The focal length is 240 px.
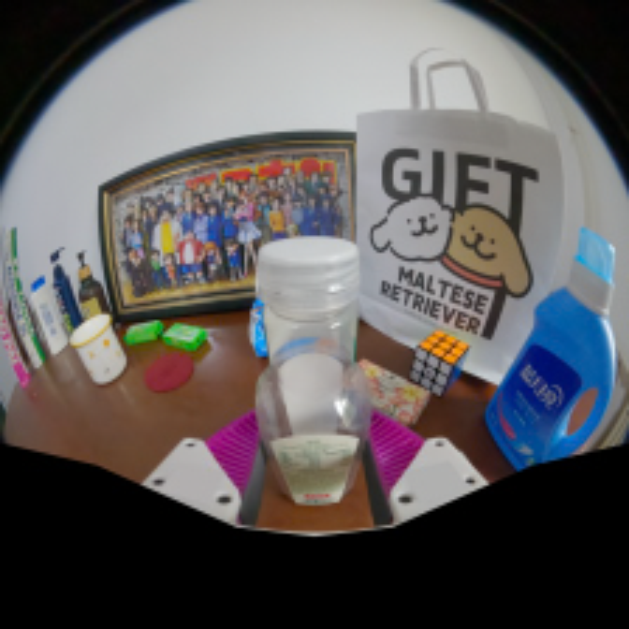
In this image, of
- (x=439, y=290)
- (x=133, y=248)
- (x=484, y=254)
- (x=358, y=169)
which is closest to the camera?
(x=484, y=254)

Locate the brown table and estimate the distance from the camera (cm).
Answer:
[141, 416], 23.7 cm

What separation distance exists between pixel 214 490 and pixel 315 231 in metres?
0.449

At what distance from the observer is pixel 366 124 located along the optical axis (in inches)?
10.47

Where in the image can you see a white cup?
(102, 349)

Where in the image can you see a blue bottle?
(557, 366)

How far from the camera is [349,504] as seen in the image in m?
0.164

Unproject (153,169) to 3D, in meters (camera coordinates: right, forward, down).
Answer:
(-0.330, 0.344, -0.290)

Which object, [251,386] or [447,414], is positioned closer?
[447,414]

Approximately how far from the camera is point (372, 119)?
0.836 feet

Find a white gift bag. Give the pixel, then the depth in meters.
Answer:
(456,212), 0.234 meters

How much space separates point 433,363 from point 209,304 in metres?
0.410

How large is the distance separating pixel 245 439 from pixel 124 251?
52.7 centimetres

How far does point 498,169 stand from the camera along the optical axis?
0.553ft

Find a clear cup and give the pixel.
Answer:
(310, 416)

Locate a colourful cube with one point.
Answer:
[436, 363]

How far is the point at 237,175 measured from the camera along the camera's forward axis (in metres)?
0.400

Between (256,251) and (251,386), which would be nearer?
(251,386)

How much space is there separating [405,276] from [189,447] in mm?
316

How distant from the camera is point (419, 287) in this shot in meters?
0.309

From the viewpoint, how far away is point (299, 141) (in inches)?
14.81

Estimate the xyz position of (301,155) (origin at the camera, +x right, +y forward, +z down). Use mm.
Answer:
(-27, 401, -302)

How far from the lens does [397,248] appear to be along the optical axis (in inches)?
12.44
